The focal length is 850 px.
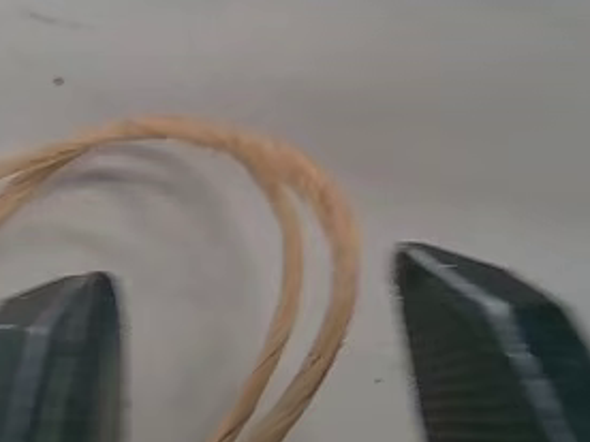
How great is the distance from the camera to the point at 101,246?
142 millimetres

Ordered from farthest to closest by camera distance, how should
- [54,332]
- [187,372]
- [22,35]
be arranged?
[22,35] → [187,372] → [54,332]

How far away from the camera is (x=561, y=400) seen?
0.069 m

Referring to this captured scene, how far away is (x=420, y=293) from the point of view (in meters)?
0.094

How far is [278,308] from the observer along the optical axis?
137 millimetres

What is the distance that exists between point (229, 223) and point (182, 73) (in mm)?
41

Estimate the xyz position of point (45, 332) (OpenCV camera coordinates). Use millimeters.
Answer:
(-22, 10, 73)

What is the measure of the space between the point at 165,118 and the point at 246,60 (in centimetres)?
2.5

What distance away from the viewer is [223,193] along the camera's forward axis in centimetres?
15.2

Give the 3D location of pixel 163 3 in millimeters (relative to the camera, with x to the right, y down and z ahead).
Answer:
(-29, -49, 188)

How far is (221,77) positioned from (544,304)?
107 millimetres

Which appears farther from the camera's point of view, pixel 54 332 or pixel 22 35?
pixel 22 35

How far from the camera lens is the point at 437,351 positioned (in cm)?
9.0

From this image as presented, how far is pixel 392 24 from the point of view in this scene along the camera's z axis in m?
0.191

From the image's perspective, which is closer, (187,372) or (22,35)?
(187,372)

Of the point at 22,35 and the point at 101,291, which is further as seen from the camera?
the point at 22,35

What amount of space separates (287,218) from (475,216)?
1.31 inches

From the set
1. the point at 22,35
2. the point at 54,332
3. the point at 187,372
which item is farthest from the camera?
the point at 22,35

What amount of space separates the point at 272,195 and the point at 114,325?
0.236ft

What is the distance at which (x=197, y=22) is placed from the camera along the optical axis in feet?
0.604

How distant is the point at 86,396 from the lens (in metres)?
0.068

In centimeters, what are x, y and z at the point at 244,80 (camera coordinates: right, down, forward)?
(-1.0, -2.9, 17.3)
